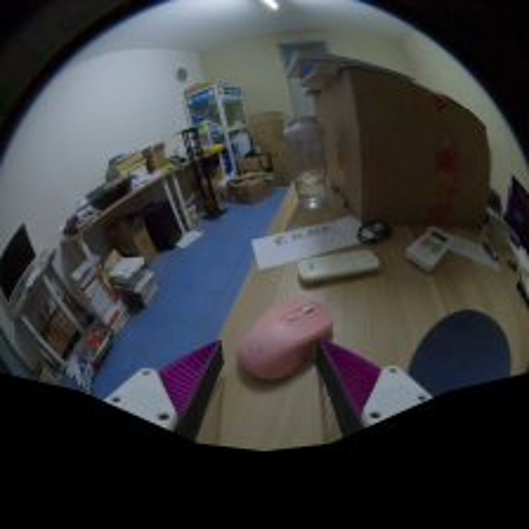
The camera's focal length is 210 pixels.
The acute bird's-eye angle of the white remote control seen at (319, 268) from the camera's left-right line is 2°.
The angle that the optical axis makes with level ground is 38°.
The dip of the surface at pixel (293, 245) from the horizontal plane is 1°.
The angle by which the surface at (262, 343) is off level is 20°.
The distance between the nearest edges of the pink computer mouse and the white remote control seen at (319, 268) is 2.4 inches.
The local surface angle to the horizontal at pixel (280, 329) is 7°.
